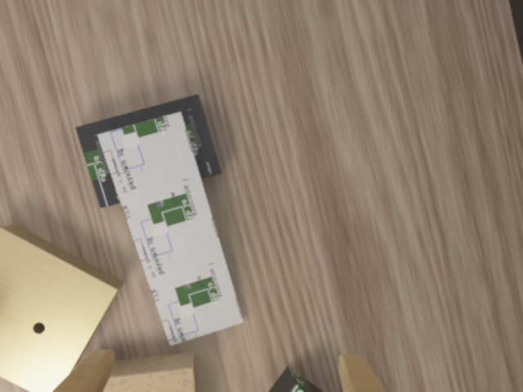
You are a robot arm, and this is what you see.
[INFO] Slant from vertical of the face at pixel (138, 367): 0°
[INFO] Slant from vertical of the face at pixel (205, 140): 90°
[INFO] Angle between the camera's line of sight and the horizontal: 83°
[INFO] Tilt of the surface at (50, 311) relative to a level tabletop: 0°
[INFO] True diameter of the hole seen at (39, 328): 0.01 meters
